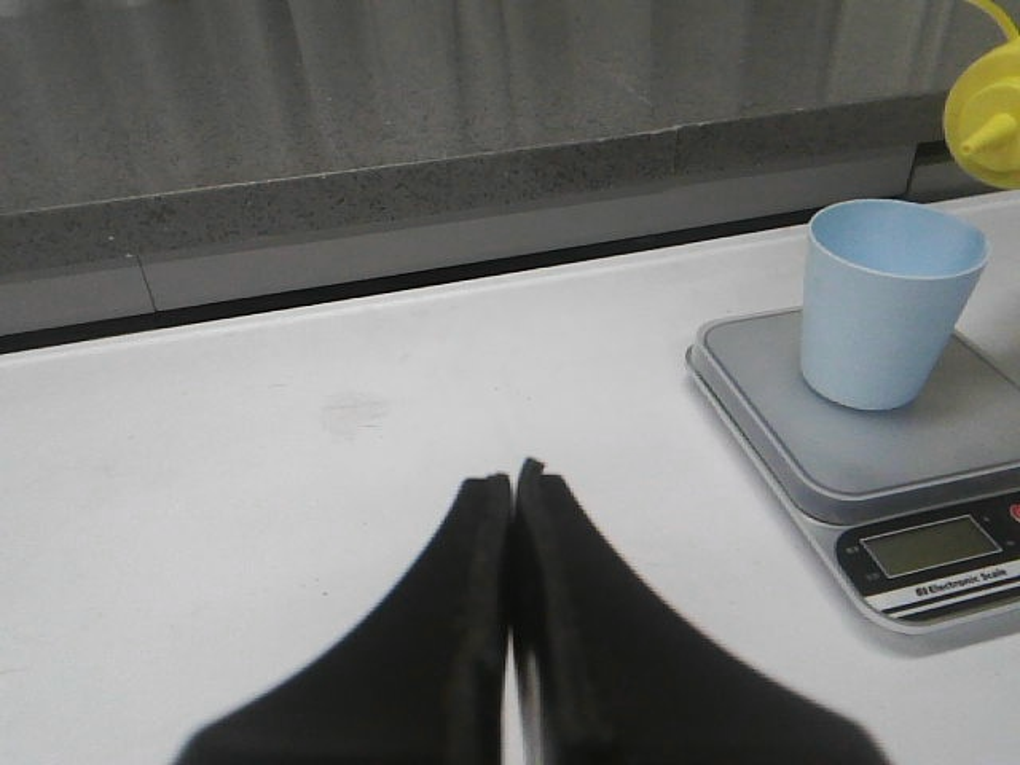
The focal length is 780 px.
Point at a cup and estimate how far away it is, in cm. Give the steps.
Location: (886, 351)
Opposite edges: (883, 409), (901, 201)
Size in the image = sqrt((901 - 883)^2 + (409 - 201)^2) = 209 px
Real size: about 10.2 cm
Distance = focal length * real size / size in the image = 780 * 10.2 / 209 = 38.1 cm
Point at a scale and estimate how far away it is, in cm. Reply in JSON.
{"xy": [904, 494], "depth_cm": 35.0}
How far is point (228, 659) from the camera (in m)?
0.327
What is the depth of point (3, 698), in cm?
31.6
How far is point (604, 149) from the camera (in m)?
0.548
